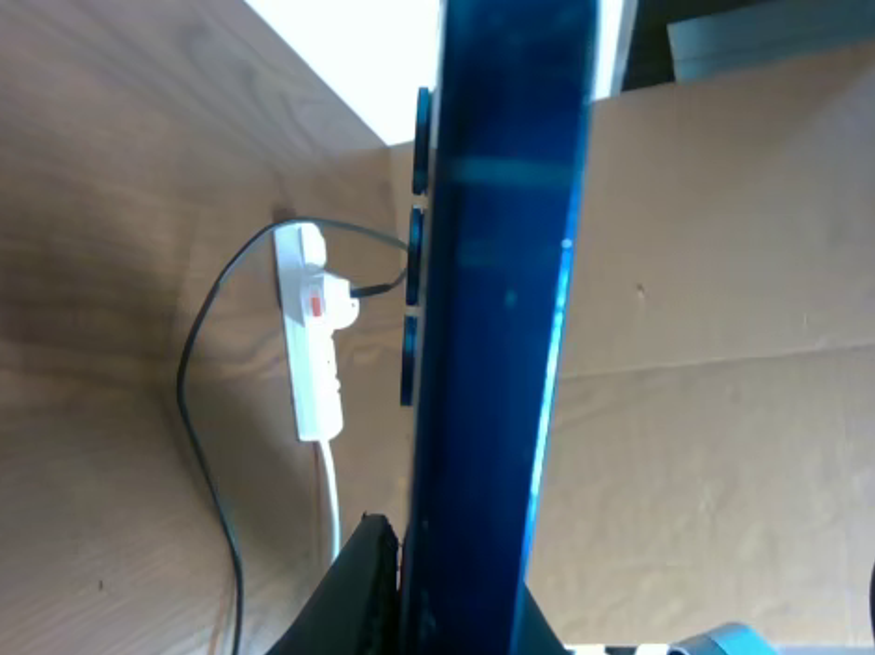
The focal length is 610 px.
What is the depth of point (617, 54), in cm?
78.3
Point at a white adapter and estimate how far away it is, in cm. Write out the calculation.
Pixel: (319, 306)
Edges: (309, 223), (336, 436)
Size in the image = √((336 - 309)² + (436 - 223)²) = 215 px
True size ≈ 20.3 cm
Depth = focal length · true size / size in the image = 610 · 20.3 / 215 = 57.6 cm
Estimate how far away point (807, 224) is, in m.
0.810
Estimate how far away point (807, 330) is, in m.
0.818
